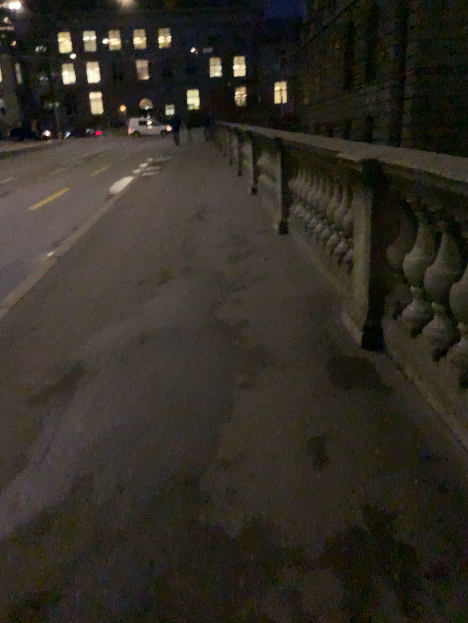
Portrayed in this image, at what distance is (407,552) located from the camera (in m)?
1.61

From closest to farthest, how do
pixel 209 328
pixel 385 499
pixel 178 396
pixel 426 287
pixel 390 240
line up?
pixel 385 499 → pixel 426 287 → pixel 178 396 → pixel 390 240 → pixel 209 328

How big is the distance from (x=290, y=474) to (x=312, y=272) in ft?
8.67

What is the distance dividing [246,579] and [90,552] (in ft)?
1.72

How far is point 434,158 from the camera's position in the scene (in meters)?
2.24

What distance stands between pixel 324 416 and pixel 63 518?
46.0 inches

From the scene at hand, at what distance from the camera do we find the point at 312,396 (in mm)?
2545

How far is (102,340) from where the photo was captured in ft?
11.2

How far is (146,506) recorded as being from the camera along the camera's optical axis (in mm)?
1903

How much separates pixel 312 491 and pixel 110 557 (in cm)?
73

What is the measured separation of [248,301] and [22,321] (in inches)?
67.1

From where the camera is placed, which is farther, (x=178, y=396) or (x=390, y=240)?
(x=390, y=240)

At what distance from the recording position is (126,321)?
3.71m

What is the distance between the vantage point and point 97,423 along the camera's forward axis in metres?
2.46

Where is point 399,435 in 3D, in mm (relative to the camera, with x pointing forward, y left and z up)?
(2168, -692, -544)

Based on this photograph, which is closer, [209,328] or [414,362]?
[414,362]

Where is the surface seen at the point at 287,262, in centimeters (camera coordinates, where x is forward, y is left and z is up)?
(477, -50, 38)

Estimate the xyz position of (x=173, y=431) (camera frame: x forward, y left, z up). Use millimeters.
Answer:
(2352, 270, -569)

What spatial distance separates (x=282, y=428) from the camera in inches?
90.8

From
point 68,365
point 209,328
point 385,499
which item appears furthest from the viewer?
point 209,328

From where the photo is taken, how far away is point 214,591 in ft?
5.05

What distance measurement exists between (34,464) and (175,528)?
0.76 metres

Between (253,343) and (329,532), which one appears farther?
(253,343)
